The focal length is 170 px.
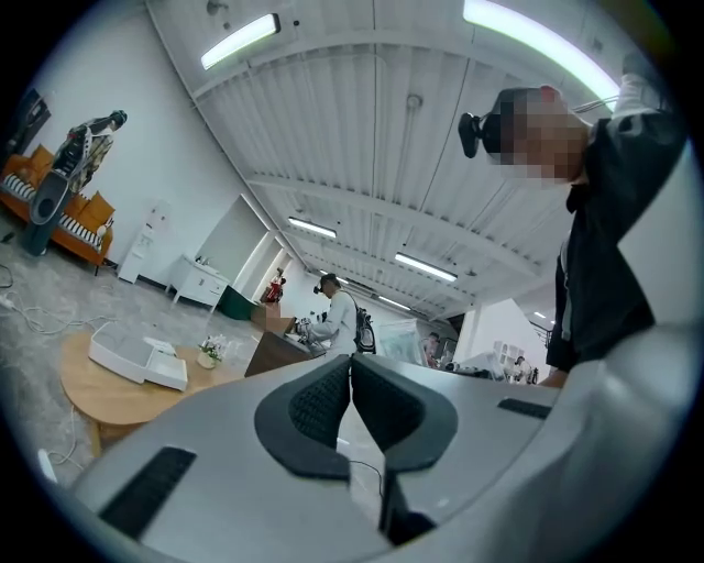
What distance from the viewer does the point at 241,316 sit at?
3764mm

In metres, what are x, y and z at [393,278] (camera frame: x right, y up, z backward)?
(1.269, -0.079, -4.788)

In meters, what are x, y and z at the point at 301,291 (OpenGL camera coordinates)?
(-1.741, -0.576, -5.855)

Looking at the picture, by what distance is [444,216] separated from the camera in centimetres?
208.7

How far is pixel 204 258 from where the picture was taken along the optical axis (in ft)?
9.149

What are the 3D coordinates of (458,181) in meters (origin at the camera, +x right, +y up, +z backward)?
(1.229, 1.073, -1.545)

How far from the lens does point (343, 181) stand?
2.333 m

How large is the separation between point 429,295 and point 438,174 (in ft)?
12.144

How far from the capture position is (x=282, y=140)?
6.367 feet

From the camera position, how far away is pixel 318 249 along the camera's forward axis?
202.47 inches

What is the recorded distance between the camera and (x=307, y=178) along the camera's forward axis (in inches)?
100.25

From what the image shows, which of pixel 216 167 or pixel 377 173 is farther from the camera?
pixel 216 167

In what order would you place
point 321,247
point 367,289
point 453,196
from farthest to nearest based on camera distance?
point 367,289 > point 321,247 > point 453,196

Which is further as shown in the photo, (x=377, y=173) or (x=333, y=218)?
(x=333, y=218)

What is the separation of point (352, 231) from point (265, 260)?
3.182 metres

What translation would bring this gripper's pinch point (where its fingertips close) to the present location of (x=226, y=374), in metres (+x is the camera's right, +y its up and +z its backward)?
(-0.776, -0.558, -0.688)

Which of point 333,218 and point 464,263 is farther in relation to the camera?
point 333,218

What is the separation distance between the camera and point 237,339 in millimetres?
2522

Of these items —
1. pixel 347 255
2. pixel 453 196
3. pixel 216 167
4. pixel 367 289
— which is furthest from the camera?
pixel 367 289

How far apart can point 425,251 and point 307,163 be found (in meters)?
2.574

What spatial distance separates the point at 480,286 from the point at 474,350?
139.4 centimetres

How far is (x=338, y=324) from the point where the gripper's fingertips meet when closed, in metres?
1.325

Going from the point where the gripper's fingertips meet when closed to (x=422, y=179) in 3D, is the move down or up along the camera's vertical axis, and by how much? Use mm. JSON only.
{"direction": "up", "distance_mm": 1221}

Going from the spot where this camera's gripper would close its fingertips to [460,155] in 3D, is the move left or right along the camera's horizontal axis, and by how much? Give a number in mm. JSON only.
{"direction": "right", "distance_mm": 1102}

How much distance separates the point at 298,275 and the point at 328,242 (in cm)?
225.0

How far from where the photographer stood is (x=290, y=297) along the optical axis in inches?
226.38

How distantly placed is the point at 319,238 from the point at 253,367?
147.06 inches
